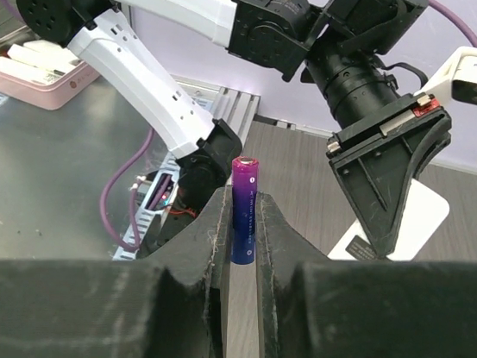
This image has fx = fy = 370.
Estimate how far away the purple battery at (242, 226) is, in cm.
15.2
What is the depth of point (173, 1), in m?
0.359
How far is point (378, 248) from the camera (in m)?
0.297
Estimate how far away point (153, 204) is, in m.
0.595
